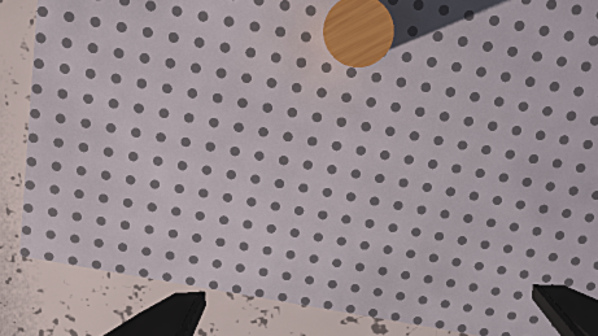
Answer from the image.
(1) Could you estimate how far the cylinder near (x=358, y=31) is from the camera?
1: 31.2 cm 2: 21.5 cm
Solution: 2: 21.5 cm
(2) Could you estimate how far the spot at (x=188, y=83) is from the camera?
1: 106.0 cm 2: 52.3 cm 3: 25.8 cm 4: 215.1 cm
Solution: 3: 25.8 cm
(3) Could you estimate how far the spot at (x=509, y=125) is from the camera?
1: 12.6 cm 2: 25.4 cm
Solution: 2: 25.4 cm
